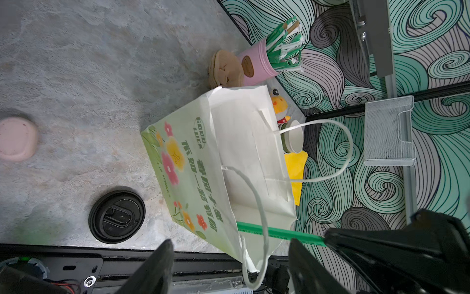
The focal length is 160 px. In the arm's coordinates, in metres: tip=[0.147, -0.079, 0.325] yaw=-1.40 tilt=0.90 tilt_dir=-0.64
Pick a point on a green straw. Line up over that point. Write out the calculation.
Green straw: at (248, 228)
Going straight down, the gripper lands at: (122, 194)
Offset right in the image ≈ 0.095 m
Offset up in the image ≈ -0.027 m
Image right, in the arm's axes = (cos(yaw), sin(yaw)) = (cos(-1.40), sin(-1.40)) = (0.170, -0.985)
Image up, in the arm's axes = (-sin(yaw), cos(yaw)) = (0.985, 0.170)
Move = offset right × image right + offset up × image up = 0.095 × (0.170, -0.985) + (-0.027) × (0.985, 0.170) = (-0.010, -0.098) m
Target = tip + move = (0.147, -0.079) + (-0.010, -0.098) = (0.137, -0.177) m
Distance to move = √((-0.010)² + (-0.098)²) = 0.099 m
Lined up already (within 0.02 m)? 0.099 ≥ 0.02, so no
